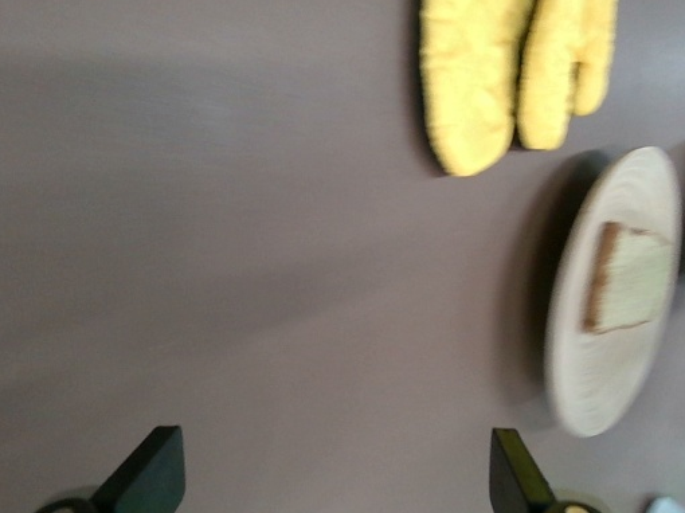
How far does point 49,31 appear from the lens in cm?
19.5

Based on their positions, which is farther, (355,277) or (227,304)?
(355,277)

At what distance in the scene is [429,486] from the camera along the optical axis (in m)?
0.412

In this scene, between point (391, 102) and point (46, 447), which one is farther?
point (391, 102)

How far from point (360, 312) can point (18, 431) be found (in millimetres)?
185

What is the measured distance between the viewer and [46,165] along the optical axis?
0.661ft

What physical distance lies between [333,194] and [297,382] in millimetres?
110

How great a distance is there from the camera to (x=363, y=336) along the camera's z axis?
1.091ft

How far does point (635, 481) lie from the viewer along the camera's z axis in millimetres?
822

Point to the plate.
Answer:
(622, 363)

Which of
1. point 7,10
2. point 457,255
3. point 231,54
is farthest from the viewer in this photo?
point 457,255

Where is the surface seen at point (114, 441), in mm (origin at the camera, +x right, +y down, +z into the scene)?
(-101, 83, 236)

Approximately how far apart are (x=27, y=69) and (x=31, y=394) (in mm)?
124

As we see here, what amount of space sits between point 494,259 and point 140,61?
0.303 metres

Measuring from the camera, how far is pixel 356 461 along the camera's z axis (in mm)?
347

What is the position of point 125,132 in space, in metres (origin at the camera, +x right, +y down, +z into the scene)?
(-0.089, -0.051, 0.218)

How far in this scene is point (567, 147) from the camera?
1.555ft

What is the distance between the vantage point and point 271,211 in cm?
27.1
